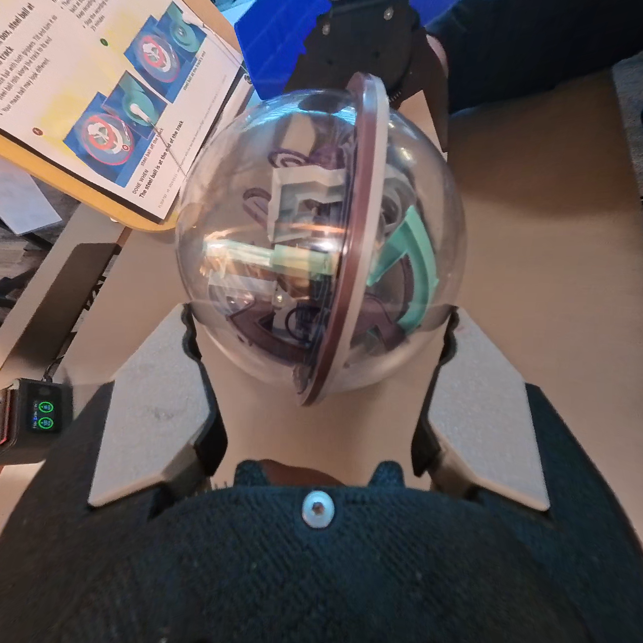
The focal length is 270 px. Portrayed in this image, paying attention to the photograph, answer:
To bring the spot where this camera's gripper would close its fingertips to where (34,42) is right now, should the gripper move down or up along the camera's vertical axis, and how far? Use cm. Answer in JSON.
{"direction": "up", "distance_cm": 24.2}

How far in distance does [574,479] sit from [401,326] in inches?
2.39

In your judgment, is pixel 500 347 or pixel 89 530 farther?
pixel 500 347

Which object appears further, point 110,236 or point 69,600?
point 110,236

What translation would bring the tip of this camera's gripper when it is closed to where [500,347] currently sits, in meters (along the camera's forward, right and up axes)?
(0.053, 0.136, -0.035)

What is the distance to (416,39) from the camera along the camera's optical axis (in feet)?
0.544

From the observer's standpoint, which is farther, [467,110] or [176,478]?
[467,110]

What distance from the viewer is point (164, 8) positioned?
326 millimetres

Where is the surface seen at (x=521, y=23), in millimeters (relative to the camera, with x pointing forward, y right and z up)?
(227, 168, 250)

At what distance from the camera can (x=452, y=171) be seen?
0.917 feet

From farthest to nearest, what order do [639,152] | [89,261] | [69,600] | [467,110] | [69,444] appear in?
[639,152] → [89,261] → [467,110] → [69,444] → [69,600]

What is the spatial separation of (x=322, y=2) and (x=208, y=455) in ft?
2.059

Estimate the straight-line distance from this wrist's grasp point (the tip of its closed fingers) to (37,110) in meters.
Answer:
0.329

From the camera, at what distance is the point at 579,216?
0.737 feet

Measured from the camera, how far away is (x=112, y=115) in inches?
11.24

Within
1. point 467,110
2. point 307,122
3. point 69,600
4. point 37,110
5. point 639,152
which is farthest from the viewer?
point 639,152

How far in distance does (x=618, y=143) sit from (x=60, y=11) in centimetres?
53.6

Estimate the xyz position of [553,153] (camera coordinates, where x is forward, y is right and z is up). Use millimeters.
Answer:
(254, 219, 158)

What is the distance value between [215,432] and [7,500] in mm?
402

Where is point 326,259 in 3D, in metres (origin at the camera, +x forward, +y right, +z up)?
(0.089, 0.001, 0.020)

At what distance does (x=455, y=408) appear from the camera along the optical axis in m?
0.074

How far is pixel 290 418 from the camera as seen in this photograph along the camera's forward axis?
0.231m

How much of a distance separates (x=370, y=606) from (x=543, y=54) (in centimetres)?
39.9

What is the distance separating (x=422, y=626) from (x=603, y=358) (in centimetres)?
23.1

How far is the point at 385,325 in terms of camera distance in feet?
0.331

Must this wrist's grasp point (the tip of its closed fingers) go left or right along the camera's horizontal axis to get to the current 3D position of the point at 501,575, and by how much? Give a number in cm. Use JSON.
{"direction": "right", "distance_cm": 2.9}

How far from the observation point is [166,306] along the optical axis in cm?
32.7
